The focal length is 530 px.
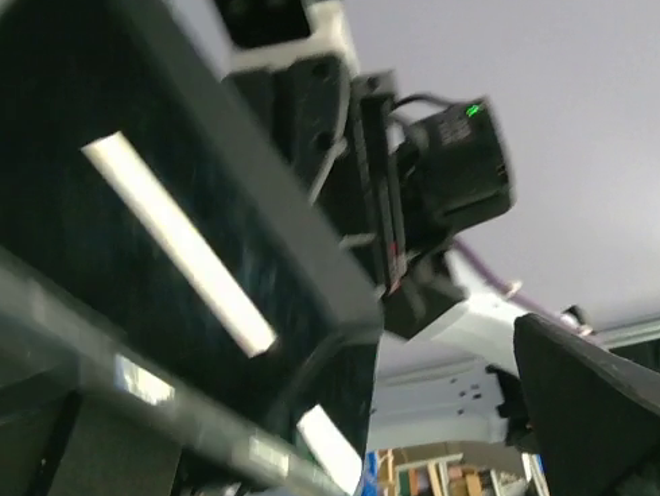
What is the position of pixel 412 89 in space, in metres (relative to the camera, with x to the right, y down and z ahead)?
(0.105, -0.200, 0.659)

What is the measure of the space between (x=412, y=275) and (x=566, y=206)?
1.665 ft

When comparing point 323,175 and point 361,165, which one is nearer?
point 323,175

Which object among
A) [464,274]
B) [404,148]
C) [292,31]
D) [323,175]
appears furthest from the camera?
[464,274]

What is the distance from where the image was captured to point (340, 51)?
0.692 ft

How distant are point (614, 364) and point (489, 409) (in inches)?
16.02

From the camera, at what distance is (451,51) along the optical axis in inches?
24.92

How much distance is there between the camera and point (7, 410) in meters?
0.078

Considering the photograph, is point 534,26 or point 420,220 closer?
point 420,220

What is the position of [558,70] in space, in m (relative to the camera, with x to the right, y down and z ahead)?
(0.285, -0.222, 0.636)

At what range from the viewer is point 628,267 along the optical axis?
79.0 cm

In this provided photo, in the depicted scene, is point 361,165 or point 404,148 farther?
point 404,148

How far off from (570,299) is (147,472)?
83.4cm

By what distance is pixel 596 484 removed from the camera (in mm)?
94

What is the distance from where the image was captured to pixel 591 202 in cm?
73.2

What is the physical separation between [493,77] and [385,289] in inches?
20.41

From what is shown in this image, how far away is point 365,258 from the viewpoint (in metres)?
0.214

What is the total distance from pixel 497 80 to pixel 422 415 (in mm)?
420

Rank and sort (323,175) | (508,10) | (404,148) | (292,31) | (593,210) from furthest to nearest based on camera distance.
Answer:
(593,210) → (508,10) → (404,148) → (292,31) → (323,175)

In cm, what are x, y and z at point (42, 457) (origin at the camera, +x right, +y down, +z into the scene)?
(-4.0, 2.9, 7.6)

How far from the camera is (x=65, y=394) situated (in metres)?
0.086

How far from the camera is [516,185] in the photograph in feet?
2.369

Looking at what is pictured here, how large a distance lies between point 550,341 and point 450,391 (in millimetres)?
402
